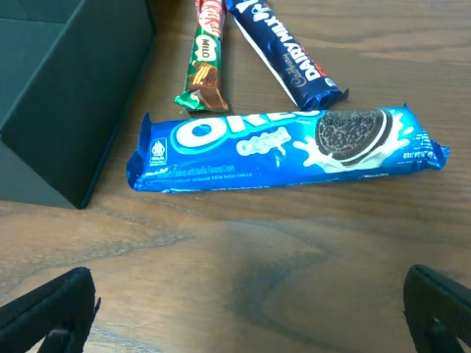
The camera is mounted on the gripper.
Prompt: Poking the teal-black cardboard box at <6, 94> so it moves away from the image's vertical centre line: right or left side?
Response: Right.

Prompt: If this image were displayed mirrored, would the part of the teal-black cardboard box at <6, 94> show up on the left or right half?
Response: Right.

